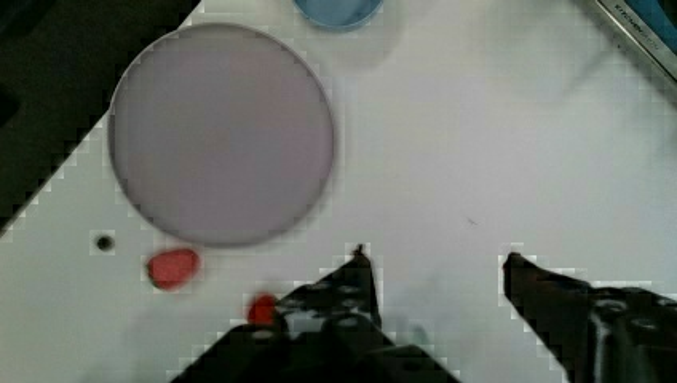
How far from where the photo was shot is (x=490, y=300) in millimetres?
515

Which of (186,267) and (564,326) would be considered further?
(186,267)

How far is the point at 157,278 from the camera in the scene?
506 mm

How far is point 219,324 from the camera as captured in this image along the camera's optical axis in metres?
0.507

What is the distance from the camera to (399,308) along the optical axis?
1.677 ft

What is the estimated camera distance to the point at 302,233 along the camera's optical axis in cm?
51.3

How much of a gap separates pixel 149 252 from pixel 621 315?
47.5 cm

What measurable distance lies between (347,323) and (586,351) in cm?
6.5

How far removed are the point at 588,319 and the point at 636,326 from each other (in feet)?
0.050

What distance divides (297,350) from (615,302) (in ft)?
0.264

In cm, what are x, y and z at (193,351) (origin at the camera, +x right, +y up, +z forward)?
(-15.5, -17.0, 50.6)

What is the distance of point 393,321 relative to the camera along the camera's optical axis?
0.511 metres

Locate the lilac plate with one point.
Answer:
(222, 133)

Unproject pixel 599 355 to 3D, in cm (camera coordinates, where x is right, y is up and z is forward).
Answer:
(6.2, -4.1, 12.1)

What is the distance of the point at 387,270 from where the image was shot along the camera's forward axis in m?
0.513

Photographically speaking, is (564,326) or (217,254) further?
(217,254)

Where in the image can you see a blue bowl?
(337, 8)

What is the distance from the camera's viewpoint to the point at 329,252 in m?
0.513
